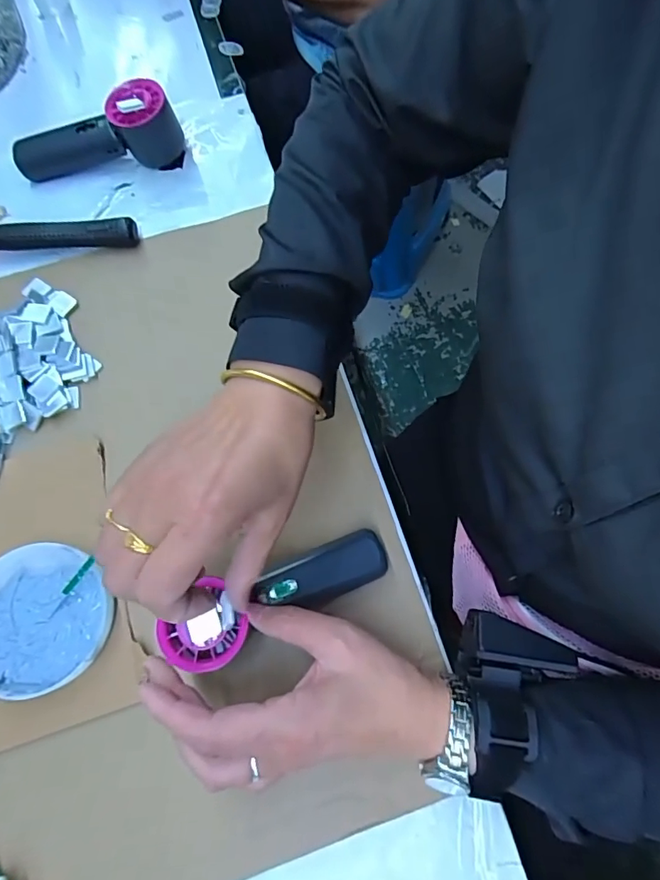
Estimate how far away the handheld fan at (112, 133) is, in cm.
46.9
